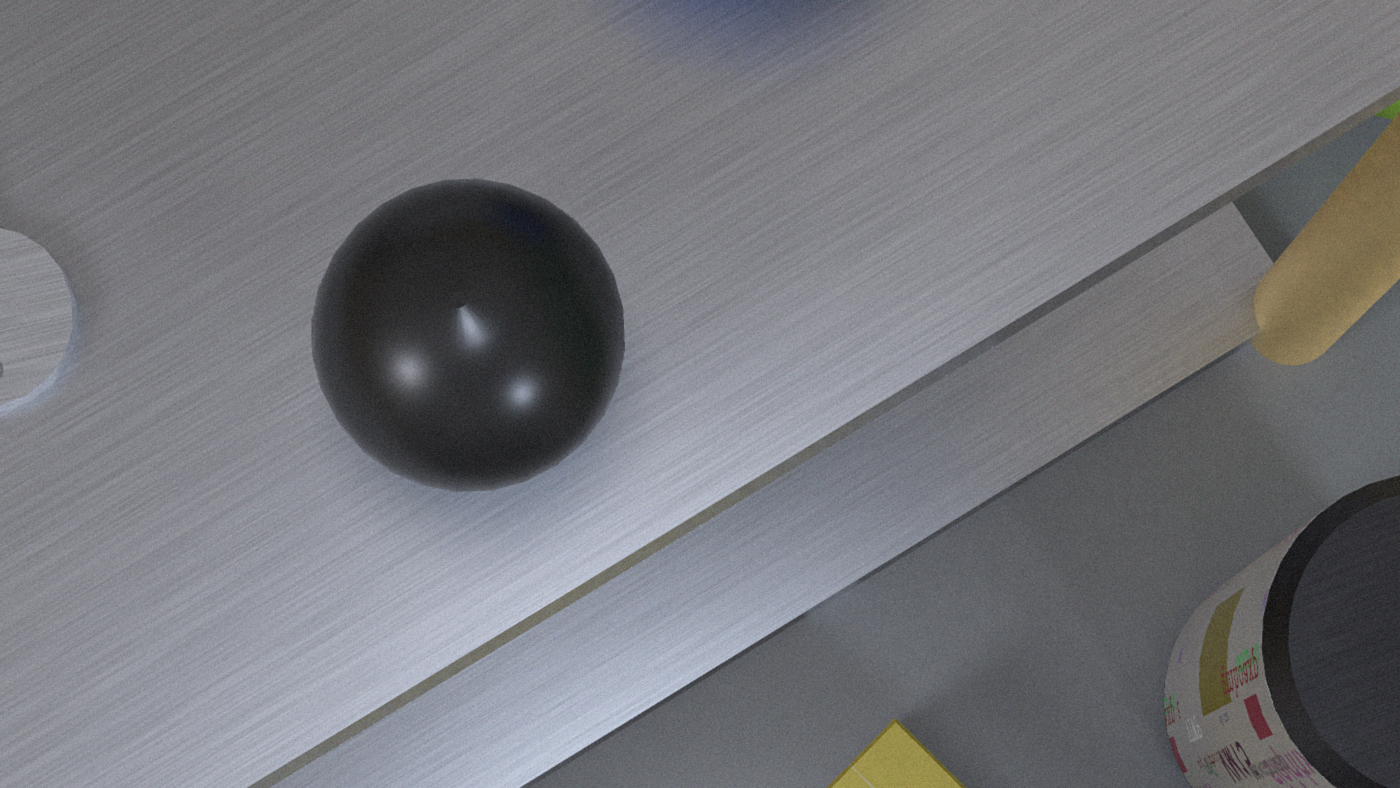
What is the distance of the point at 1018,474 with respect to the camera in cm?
67.5

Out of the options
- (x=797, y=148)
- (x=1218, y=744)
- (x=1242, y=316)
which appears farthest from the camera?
(x=1242, y=316)

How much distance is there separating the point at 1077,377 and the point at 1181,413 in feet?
0.10

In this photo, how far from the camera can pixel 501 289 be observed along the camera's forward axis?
39.2 centimetres

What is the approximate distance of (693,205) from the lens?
1.438 feet

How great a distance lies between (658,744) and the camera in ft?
2.22

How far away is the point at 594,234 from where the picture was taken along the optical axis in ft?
1.44

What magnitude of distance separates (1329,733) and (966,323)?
0.527ft

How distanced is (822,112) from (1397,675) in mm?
186

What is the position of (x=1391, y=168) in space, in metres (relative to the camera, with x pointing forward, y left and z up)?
(0.556, -0.128, 0.042)

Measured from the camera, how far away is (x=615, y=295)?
0.41 meters

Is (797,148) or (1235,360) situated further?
(1235,360)

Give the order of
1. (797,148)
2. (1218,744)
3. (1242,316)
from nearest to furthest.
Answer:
(797,148)
(1218,744)
(1242,316)

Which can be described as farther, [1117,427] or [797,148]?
[1117,427]

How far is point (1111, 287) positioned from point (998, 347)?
2.9 centimetres

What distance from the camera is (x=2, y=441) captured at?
0.43 metres

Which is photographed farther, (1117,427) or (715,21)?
(1117,427)

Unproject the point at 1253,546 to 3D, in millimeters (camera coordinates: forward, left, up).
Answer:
(686, -126, -35)

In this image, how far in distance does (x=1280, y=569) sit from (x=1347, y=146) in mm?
172

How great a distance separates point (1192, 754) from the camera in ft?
2.14

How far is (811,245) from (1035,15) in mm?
48

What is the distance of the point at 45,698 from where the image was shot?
0.42 meters

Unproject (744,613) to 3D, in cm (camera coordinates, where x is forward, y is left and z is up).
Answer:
(66.8, -1.0, -4.9)
